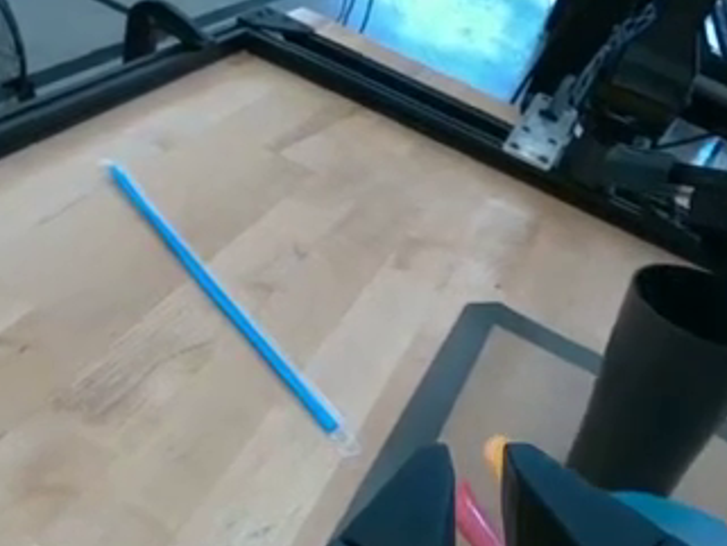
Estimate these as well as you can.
the straw @ (229, 313) depth (from camera): 44.9 cm
end effector lateral offset to the straw @ (229, 313): 11.8 cm to the left
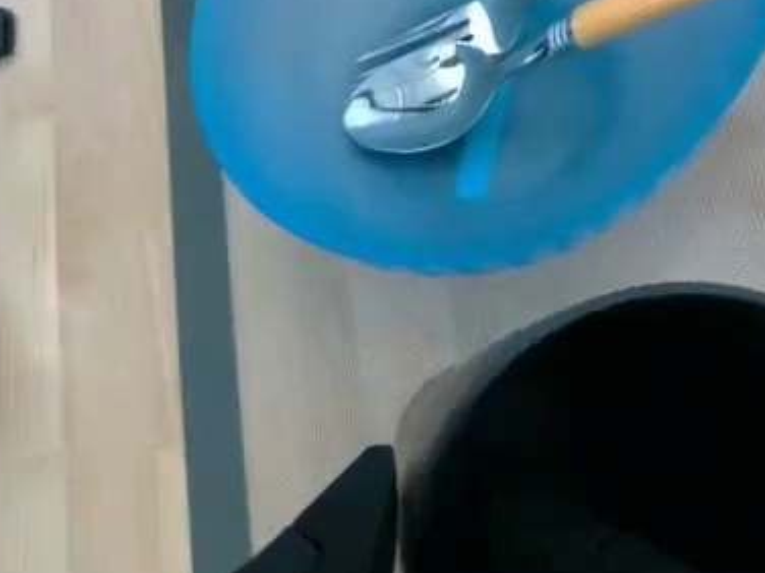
the bowl @ (481, 149) depth (from camera): 24.3 cm
end effector lateral offset to the bowl @ (481, 149): 3.3 cm to the right
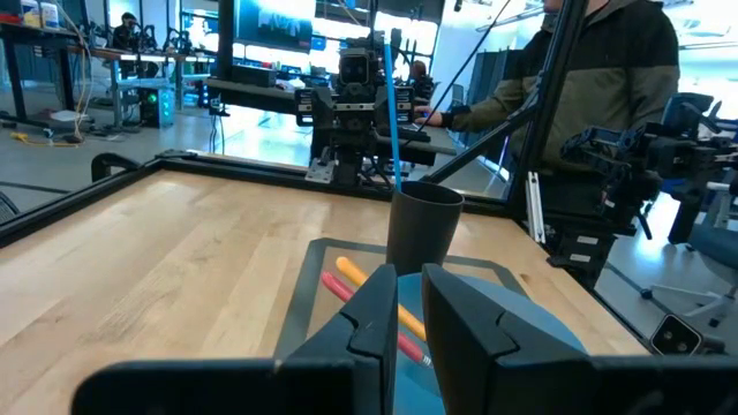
the black cup @ (423, 232) depth (from camera): 38.5 cm
end effector lateral offset to the black cup @ (423, 232): 4.2 cm to the right
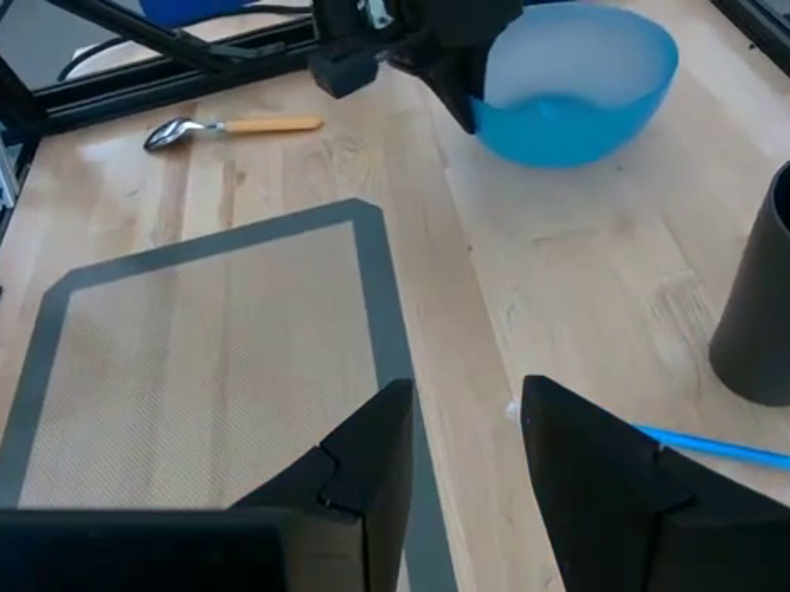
the blue utensil depth (from camera): 28.5 cm
end effector lateral offset to the blue utensil: 18.3 cm to the right
